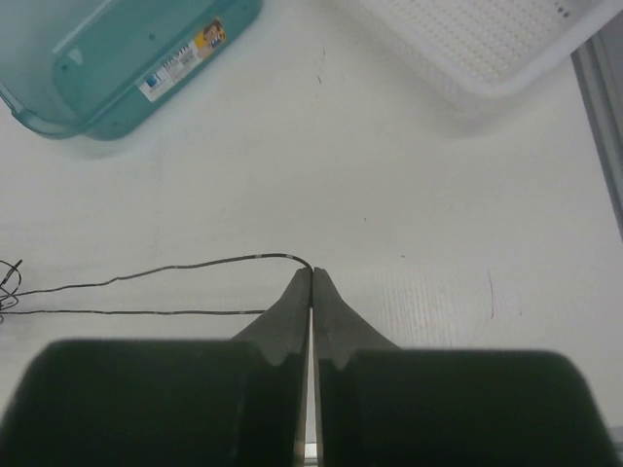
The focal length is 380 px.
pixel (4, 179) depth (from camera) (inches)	20
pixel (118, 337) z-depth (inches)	17
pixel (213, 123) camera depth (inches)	19
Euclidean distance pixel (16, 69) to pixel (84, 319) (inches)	13
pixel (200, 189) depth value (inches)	18
